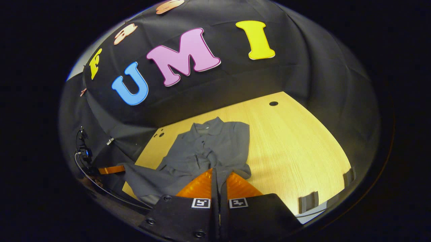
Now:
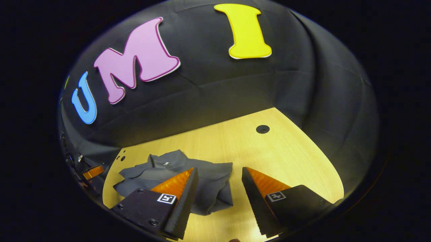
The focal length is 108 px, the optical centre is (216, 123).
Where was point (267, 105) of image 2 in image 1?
[277, 89]
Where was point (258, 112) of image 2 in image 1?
[271, 94]
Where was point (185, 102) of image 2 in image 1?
[222, 86]
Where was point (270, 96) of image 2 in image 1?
[279, 83]
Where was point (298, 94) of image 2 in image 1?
[299, 82]
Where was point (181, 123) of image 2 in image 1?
[217, 101]
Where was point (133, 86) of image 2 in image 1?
[188, 74]
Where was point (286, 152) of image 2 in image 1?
[287, 113]
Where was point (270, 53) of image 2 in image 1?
[274, 55]
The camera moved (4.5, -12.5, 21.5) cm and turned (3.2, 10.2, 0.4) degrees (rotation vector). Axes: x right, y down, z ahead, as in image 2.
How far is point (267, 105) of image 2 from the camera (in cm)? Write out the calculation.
Same point in image 1: (277, 89)
Lens distortion: too large to triangulate
Depth by eye ≈ 46.8 cm
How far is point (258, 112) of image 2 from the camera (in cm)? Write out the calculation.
Same point in image 1: (271, 94)
Lens distortion: too large to triangulate
Depth by eye ≈ 48.2 cm
